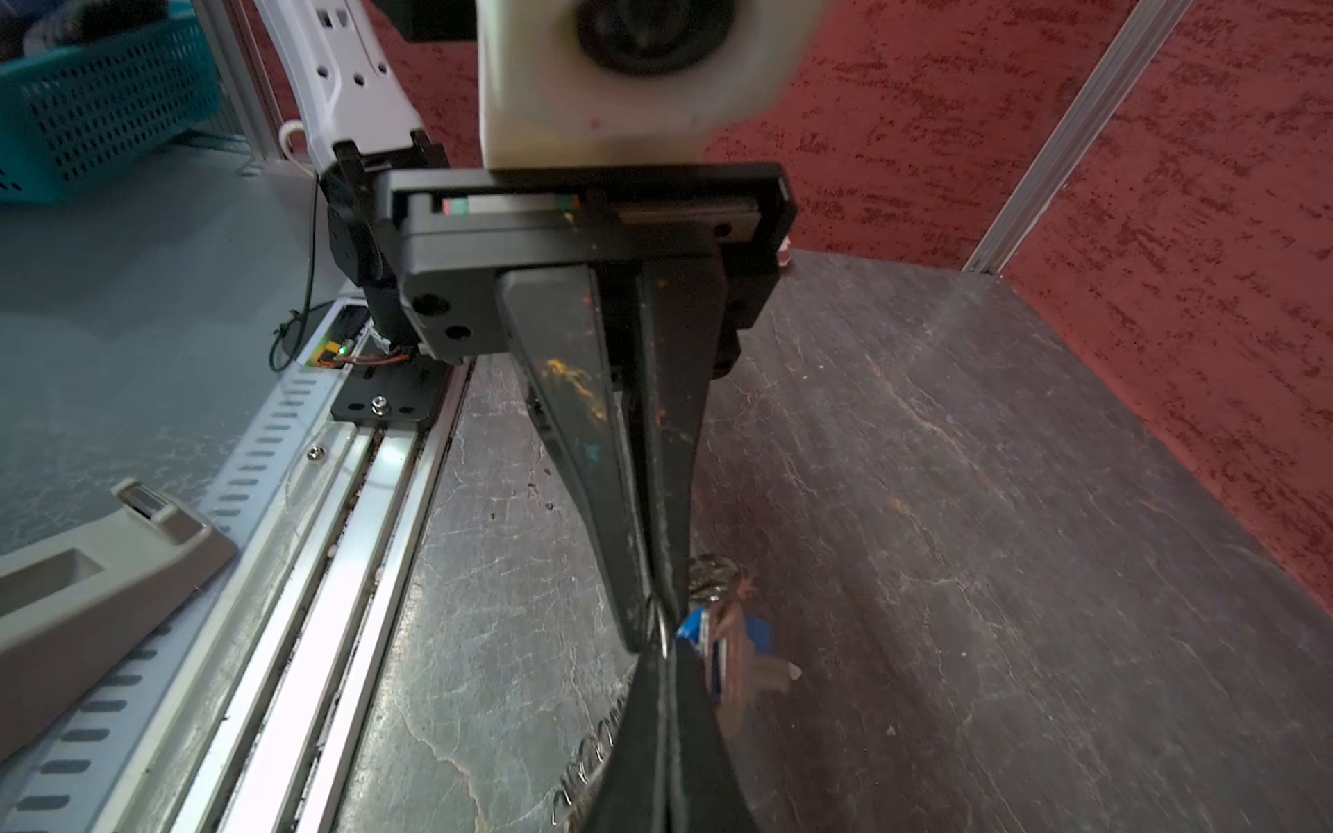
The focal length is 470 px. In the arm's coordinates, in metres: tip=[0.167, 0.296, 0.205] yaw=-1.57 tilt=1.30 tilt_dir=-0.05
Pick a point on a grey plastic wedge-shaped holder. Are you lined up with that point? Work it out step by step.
Grey plastic wedge-shaped holder: pixel (127, 594)
Spot straight below the gripper: below the image
Error right in the image ≈ -0.234 m
Error up in the image ≈ 0.072 m
Image right, in the arm's axes = (cos(yaw), sin(yaw)) = (cos(-1.57), sin(-1.57)) = (0.001, -1.000)
Image up, in the arm's axes = (-sin(yaw), cos(yaw)) = (1.000, 0.001)
Move = error right * image right + error up * image up = -0.234 * (0.001, -1.000) + 0.072 * (1.000, 0.001) = (0.072, 0.234) m
Goal = tip + move = (0.167, 0.296) + (0.072, 0.234) = (0.239, 0.530) m
Length of the move = sqrt(0.072^2 + 0.234^2) = 0.245 m
Lined up (within 0.02 m)? 0.245 >= 0.02, so no
